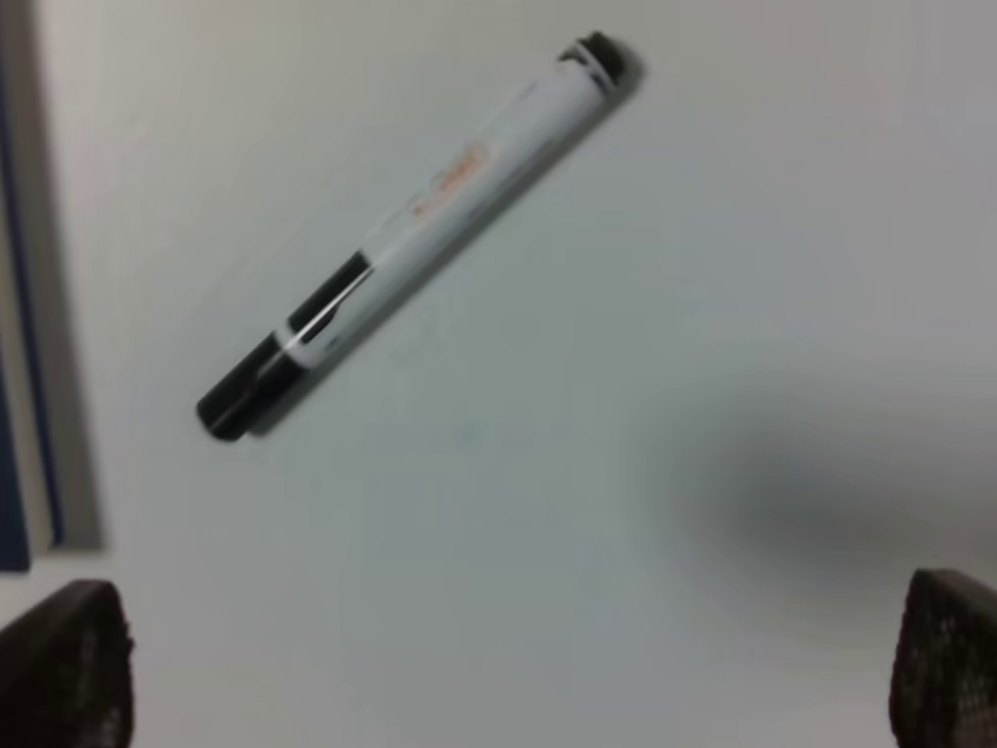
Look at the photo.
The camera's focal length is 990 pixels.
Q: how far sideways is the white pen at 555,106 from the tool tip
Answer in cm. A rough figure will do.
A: Estimate: 2 cm right.
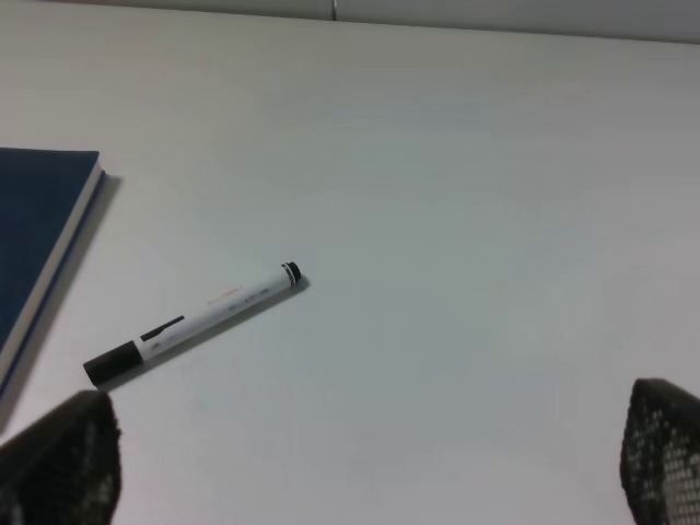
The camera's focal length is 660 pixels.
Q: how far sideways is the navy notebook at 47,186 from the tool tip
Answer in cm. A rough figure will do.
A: Estimate: 22 cm left.
